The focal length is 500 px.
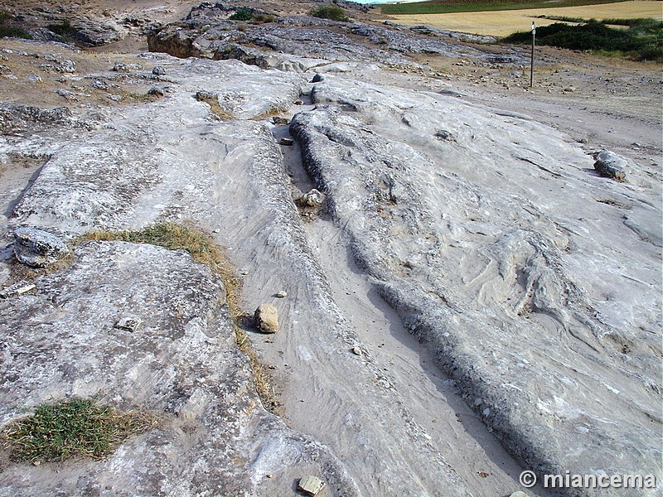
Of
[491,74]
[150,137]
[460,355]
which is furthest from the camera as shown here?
[491,74]

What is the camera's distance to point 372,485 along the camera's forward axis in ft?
15.3

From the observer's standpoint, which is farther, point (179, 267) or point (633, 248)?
point (633, 248)

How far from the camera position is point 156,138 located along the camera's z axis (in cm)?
1102

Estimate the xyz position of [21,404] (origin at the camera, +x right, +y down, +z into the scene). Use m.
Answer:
(-2.76, 1.39, 4.48)

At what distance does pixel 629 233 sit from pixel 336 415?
8892mm

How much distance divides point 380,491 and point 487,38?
45595 mm

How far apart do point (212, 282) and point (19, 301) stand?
86.0 inches

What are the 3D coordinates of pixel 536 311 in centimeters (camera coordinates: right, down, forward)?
(335, 102, 823)

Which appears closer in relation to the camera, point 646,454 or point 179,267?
point 646,454

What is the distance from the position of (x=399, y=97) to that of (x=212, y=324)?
12585 millimetres

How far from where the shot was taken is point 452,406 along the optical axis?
19.9 ft

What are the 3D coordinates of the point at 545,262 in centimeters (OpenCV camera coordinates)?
(383, 24, 903)

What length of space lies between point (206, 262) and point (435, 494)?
14.5ft

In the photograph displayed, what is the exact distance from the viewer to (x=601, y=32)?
4253cm

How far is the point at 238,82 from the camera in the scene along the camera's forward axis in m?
16.9

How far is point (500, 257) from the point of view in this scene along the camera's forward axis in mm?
9125

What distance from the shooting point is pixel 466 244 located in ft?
31.1

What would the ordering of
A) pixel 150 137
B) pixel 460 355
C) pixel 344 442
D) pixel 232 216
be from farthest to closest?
1. pixel 150 137
2. pixel 232 216
3. pixel 460 355
4. pixel 344 442

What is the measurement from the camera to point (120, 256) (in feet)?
21.9

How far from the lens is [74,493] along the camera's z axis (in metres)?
3.89

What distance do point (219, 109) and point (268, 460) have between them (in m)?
11.4

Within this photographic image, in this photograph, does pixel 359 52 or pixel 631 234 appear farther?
pixel 359 52
